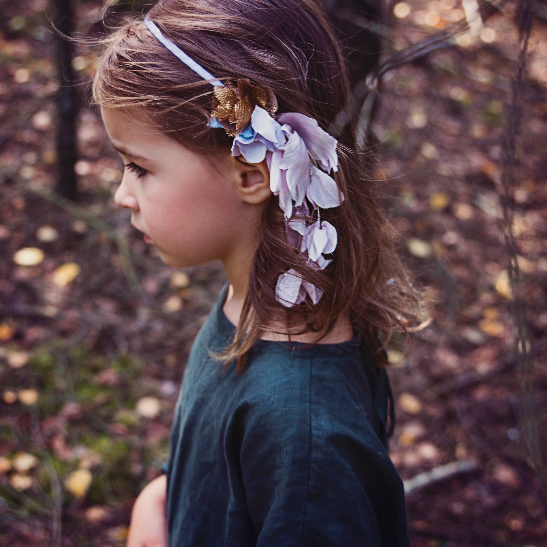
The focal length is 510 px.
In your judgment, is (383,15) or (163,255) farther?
(383,15)

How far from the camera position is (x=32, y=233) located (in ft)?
9.59

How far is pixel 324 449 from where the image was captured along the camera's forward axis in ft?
2.98

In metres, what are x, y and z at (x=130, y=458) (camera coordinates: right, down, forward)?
(-0.60, 0.78, 2.12)

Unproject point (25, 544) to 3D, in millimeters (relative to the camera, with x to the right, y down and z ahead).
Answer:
(-898, 983, 1830)

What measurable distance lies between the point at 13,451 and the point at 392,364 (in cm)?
164

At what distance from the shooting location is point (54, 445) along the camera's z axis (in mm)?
2111

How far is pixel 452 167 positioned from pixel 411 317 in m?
2.80

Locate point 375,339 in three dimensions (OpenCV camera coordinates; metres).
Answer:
(0.25, 0.16, 1.23)

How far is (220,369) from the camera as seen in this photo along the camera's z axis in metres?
1.15

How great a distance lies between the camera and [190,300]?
2836 mm

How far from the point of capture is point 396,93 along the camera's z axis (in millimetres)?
4176

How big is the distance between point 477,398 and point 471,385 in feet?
0.26

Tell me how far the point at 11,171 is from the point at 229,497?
9.33ft

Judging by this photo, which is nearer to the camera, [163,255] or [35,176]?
[163,255]

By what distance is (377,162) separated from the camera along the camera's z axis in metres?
1.30

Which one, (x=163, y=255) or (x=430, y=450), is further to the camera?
(x=430, y=450)

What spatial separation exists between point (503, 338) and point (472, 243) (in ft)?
2.46

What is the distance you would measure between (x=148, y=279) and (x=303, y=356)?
204 cm

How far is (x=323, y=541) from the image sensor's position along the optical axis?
91cm

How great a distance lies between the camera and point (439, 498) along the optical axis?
82.2 inches

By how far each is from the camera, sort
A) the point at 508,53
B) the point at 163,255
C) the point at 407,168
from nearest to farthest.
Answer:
the point at 163,255
the point at 407,168
the point at 508,53

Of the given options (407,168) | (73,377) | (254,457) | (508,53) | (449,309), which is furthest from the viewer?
(508,53)
